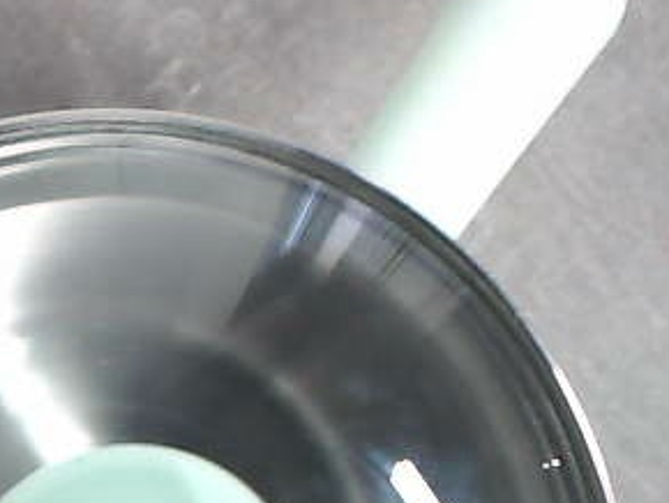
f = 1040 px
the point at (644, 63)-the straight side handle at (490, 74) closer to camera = straight side handle at (490, 74)
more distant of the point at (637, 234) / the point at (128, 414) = point at (637, 234)
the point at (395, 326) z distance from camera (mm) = 169
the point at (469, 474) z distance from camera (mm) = 168
